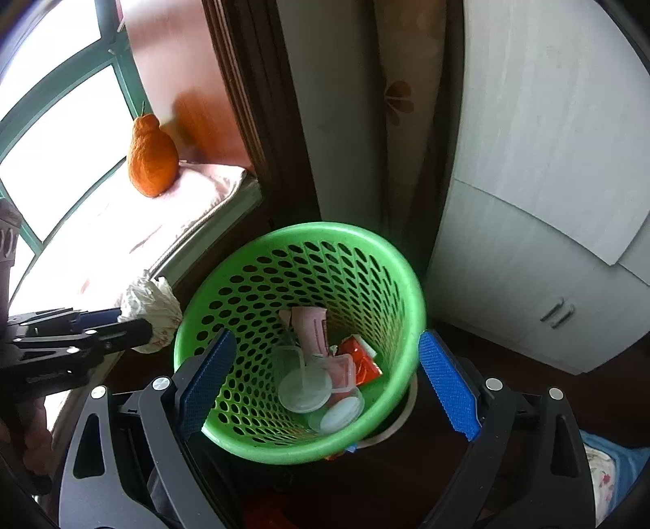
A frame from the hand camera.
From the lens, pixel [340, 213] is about 51.7 centimeters away.
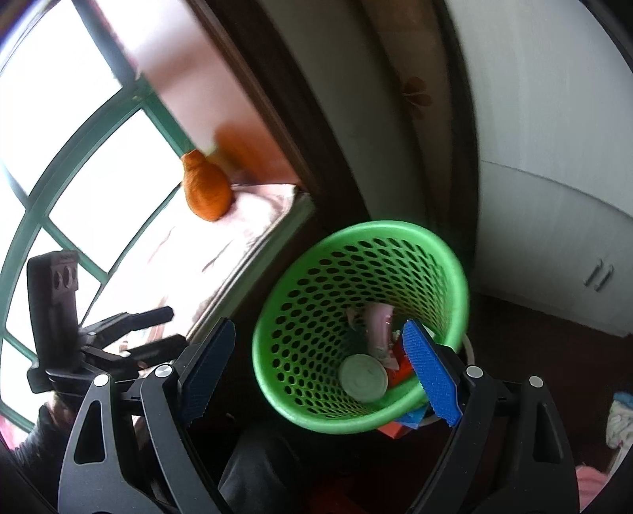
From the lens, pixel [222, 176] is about 42.7 centimeters away.
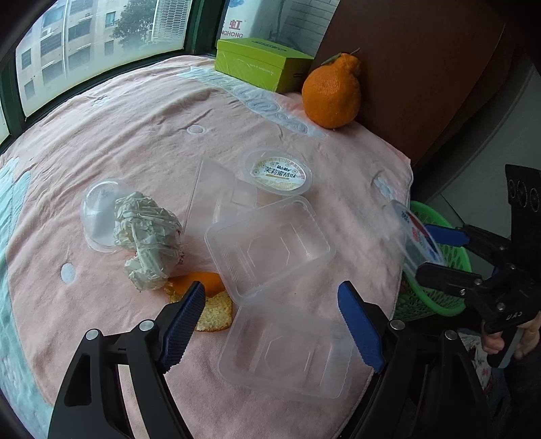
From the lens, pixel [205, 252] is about 16.3 centimeters away.
